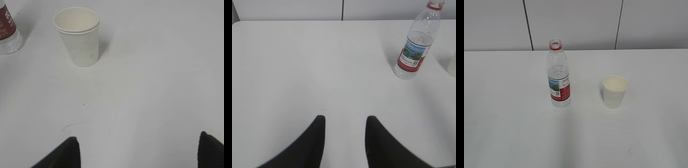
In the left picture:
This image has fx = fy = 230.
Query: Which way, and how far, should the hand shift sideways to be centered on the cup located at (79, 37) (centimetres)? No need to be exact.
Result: 9 centimetres to the left
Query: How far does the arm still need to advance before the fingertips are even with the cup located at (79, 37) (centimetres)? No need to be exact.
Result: 29 centimetres
